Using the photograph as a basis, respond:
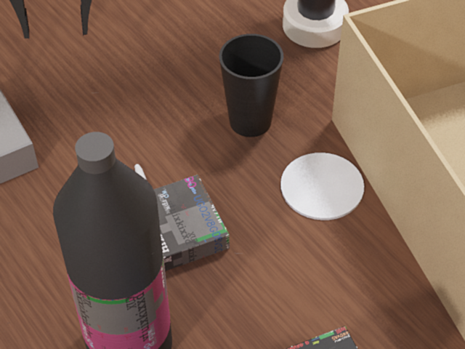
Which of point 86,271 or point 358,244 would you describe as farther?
point 358,244

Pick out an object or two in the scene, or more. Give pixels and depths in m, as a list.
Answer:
- box (189, 223): 1.066 m
- coaster (322, 186): 1.126 m

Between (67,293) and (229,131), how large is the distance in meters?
0.285

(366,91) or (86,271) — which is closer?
(86,271)

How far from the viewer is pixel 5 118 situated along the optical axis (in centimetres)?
113.7

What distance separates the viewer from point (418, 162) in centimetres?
98.7

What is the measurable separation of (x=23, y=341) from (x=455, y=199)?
0.459 m

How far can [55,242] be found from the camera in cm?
108.4

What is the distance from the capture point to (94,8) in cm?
132.5

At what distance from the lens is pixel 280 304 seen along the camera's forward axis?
1033 millimetres

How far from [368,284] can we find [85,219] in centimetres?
37.9

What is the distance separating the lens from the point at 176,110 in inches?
47.54

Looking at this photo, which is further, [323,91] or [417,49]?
[323,91]

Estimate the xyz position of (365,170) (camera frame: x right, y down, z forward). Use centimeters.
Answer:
(15.5, -0.5, 113.5)

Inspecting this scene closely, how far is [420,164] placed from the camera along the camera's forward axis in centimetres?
98.3

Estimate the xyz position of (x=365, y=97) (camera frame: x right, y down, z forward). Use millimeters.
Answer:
(146, -85, 1070)

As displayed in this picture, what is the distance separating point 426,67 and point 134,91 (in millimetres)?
362

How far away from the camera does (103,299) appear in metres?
0.857
